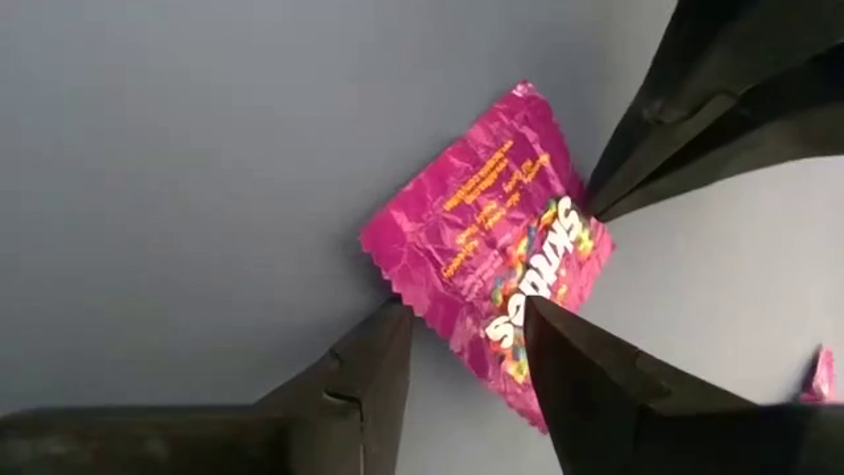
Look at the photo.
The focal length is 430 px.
Operator: I need to point straight at the magenta packet @ (482,238). How much left/right, how much up/down in centimeters? Format: JSON Use signs: + is right and up.
Robot: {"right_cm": 0.4, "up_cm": 1.7}
Operator: How far in front of the end effector tip, along its axis, is the magenta packet @ (482,238) in centimeters? Format: JSON
Robot: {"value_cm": 0.7}
